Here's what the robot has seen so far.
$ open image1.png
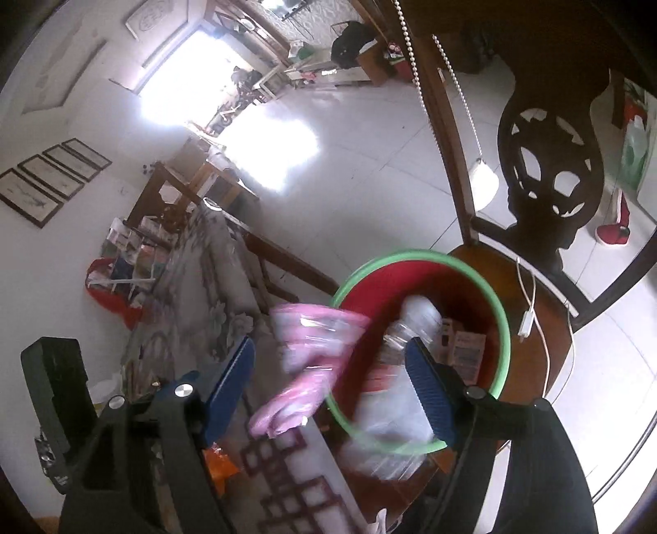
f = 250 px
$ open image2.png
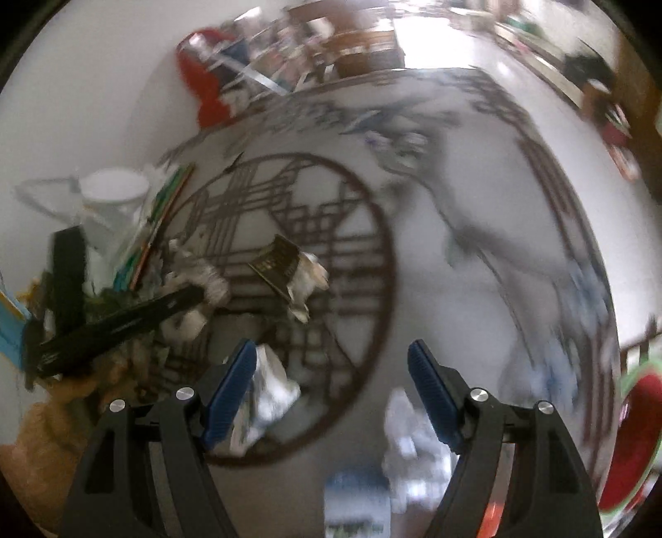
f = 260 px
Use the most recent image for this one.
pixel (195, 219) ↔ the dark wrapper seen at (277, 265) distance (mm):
218
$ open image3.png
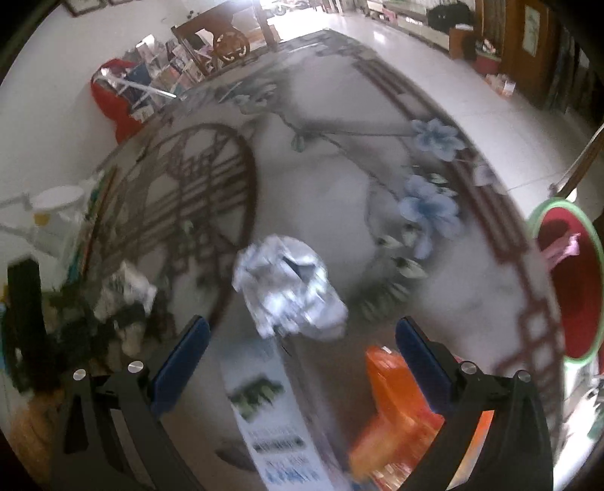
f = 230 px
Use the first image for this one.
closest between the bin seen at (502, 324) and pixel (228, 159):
bin seen at (502, 324)
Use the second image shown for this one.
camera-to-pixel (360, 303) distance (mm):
217
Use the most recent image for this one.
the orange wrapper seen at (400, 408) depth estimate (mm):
99
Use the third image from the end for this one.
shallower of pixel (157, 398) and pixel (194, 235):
pixel (157, 398)
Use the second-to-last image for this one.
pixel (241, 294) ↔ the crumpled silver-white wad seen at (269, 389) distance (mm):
129
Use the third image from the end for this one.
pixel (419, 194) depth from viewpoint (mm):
1150
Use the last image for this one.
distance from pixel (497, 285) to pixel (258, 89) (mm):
414
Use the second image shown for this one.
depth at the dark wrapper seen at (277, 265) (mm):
241
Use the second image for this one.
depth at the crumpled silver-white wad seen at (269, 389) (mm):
165
